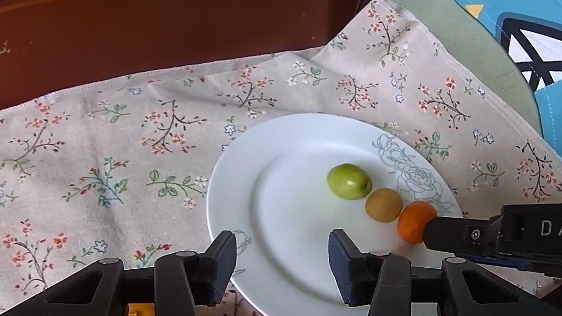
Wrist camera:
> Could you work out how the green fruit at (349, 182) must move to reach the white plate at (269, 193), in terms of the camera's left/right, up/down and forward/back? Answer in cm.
6.1 left, then 0.7 down, then 0.5 back
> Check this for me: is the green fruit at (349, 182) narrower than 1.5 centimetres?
No.
